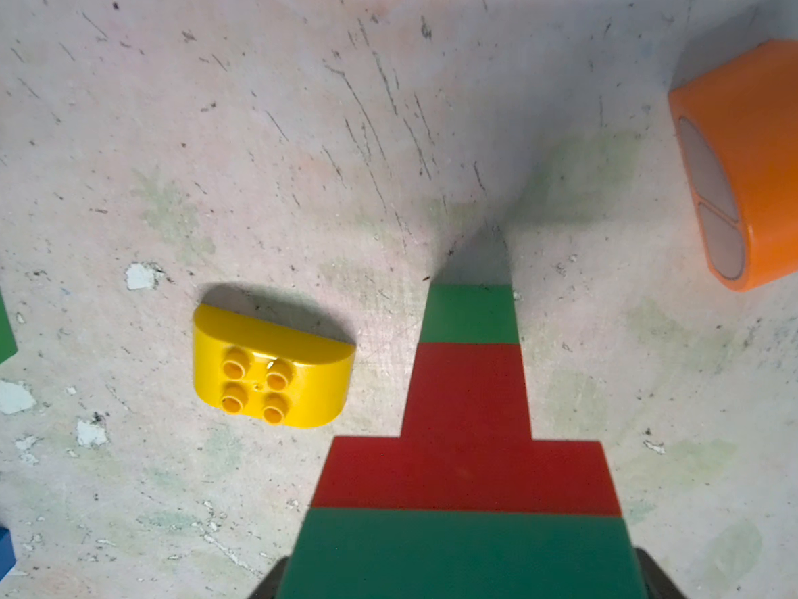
forward gap from fingertips along the gripper's pointing direction to the orange dome: 60 mm
shift to point the jaws at the orange dome: 84 mm to the right / 66 mm up
